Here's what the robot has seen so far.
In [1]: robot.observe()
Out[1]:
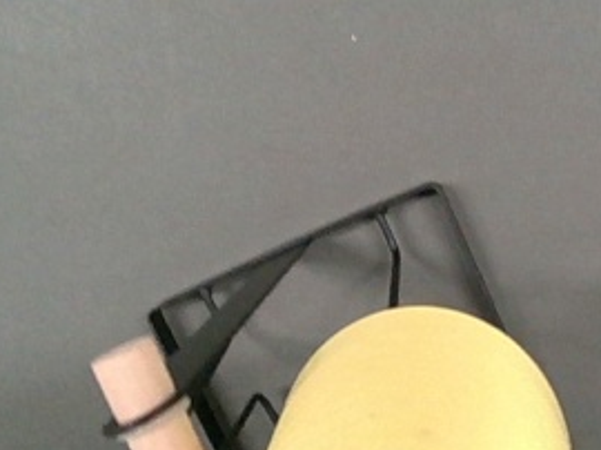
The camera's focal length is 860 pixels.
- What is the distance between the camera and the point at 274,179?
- 35.7 centimetres
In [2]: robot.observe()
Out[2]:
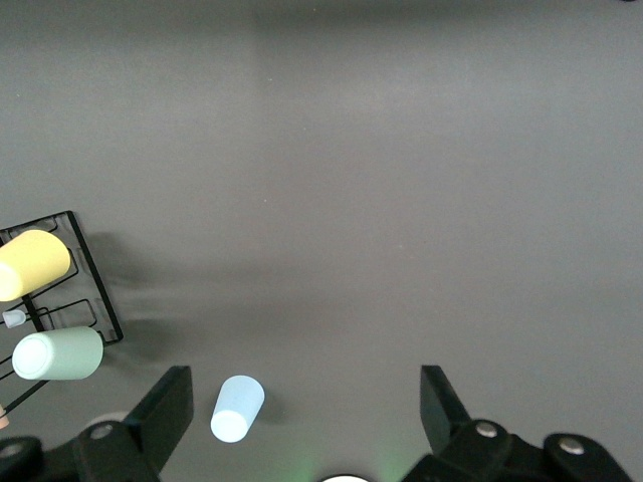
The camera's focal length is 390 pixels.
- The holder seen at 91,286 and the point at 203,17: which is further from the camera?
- The holder seen at 91,286
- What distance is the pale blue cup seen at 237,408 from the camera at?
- 58.9 centimetres
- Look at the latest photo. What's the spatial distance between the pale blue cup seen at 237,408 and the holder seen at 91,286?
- 30.8 centimetres
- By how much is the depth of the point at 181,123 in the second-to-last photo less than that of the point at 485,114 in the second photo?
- 18.3 centimetres
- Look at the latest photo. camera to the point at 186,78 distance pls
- 54.6 centimetres
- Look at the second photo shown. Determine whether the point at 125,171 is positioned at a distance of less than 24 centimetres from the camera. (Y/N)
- N
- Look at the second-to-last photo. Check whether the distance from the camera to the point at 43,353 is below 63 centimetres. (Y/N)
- Y
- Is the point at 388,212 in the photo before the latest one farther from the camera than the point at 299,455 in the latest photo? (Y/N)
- N
